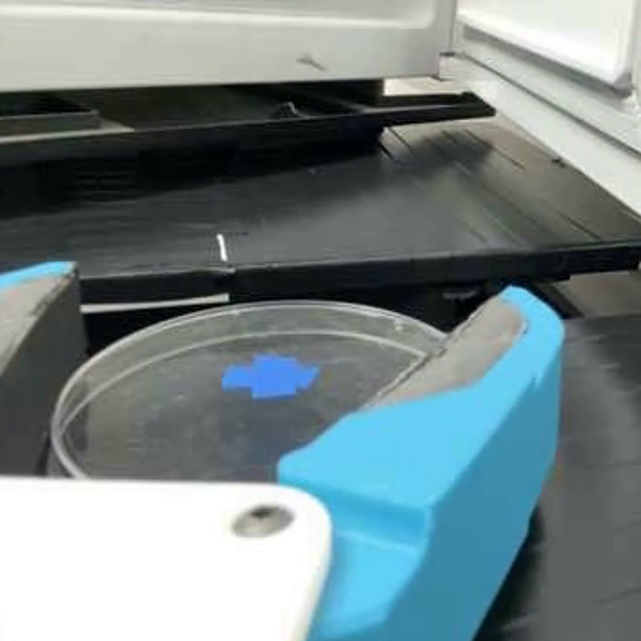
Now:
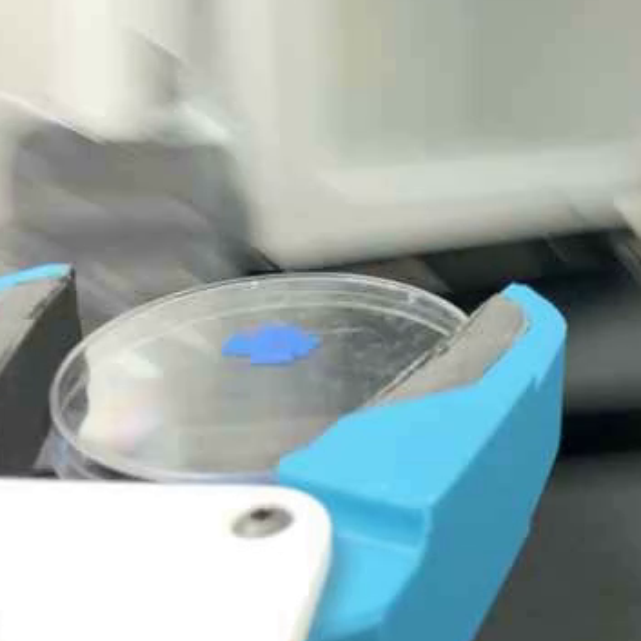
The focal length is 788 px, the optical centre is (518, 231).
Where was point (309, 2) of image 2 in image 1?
out of view
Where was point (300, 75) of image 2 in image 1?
out of view
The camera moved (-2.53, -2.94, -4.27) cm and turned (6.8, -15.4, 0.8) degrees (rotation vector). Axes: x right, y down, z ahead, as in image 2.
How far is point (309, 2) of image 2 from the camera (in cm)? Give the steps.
Match in image 1: out of view, so can't triangulate
Depth ≈ 38.9 cm
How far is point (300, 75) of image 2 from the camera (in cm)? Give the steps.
Match in image 1: out of view, so can't triangulate
Depth ≈ 39.3 cm
